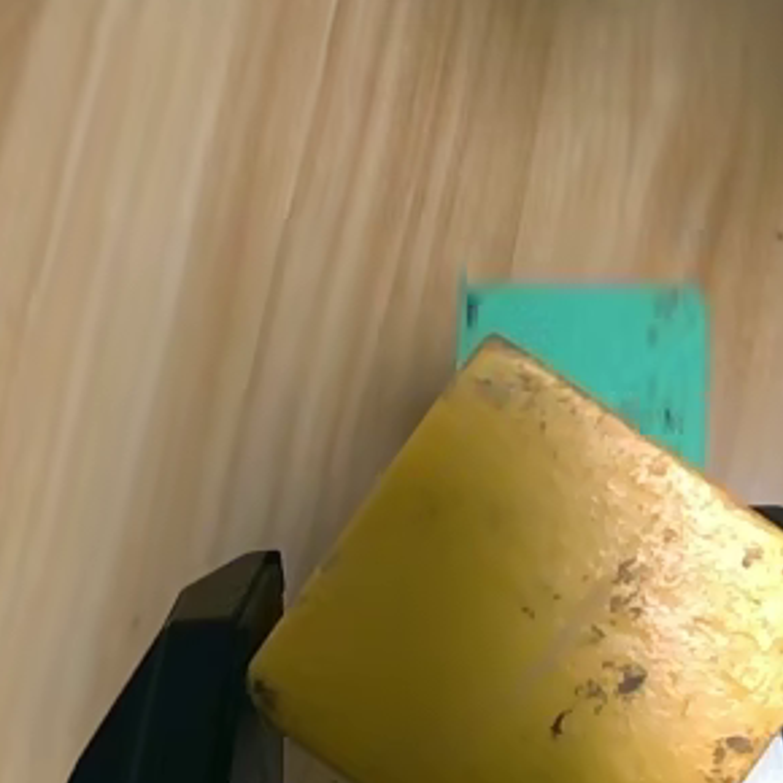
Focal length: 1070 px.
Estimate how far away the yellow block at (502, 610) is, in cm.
9.3
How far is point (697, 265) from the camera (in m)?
0.253
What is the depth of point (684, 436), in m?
0.167
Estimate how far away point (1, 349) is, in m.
0.269
